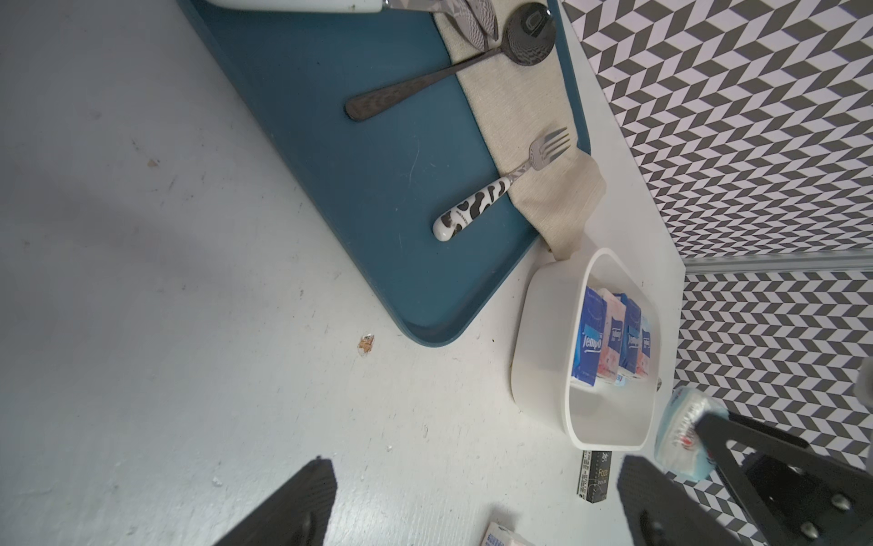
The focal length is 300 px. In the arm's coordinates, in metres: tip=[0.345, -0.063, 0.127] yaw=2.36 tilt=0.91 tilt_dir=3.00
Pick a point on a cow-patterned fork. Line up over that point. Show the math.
Cow-patterned fork: pixel (550, 144)
Where the gripper would land: (317, 387)
Error right in the image ~ 0.206 m
Error up in the image ~ 0.184 m
Image right, in the arm's axes = (cos(yaw), sin(yaw)) = (cos(2.36), sin(2.36)) = (-0.710, 0.704)
Image up, in the arm's axes = (-sin(yaw), cos(yaw)) = (-0.704, -0.710)
Move = error right * image right + error up * image up = 0.206 * (-0.710, 0.704) + 0.184 * (-0.704, -0.710) = (-0.276, 0.014) m
Goal = tip + move = (0.345, -0.063) + (-0.276, 0.014) = (0.069, -0.049) m
Length of the move = sqrt((-0.276)**2 + 0.014**2) = 0.276 m
Lined up before the move (within 0.02 m)? 0.276 >= 0.02, so no
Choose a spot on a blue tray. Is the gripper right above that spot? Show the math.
Blue tray: pixel (383, 173)
Where the gripper would land: (317, 387)
Error right in the image ~ 0.037 m
Error up in the image ~ 0.121 m
Image right, in the arm's axes = (cos(yaw), sin(yaw)) = (cos(2.36), sin(2.36)) = (-0.710, 0.704)
Image up, in the arm's axes = (-sin(yaw), cos(yaw)) = (-0.704, -0.710)
Move = error right * image right + error up * image up = 0.037 * (-0.710, 0.704) + 0.121 * (-0.704, -0.710) = (-0.111, -0.060) m
Goal = tip + move = (0.345, -0.063) + (-0.111, -0.060) = (0.234, -0.123) m
Length of the move = sqrt((-0.111)**2 + (-0.060)**2) = 0.126 m
Lined up (within 0.02 m)? 0.126 >= 0.02, so no
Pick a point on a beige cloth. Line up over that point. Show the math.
Beige cloth: pixel (516, 97)
Where the gripper would land: (317, 387)
Error right in the image ~ 0.158 m
Error up in the image ~ 0.210 m
Image right, in the arm's axes = (cos(yaw), sin(yaw)) = (cos(2.36), sin(2.36)) = (-0.710, 0.704)
Image up, in the arm's axes = (-sin(yaw), cos(yaw)) = (-0.704, -0.710)
Move = error right * image right + error up * image up = 0.158 * (-0.710, 0.704) + 0.210 * (-0.704, -0.710) = (-0.260, -0.038) m
Goal = tip + move = (0.345, -0.063) + (-0.260, -0.038) = (0.085, -0.101) m
Length of the move = sqrt((-0.260)**2 + (-0.038)**2) = 0.263 m
Lined up before the move (within 0.02 m)? 0.263 >= 0.02, so no
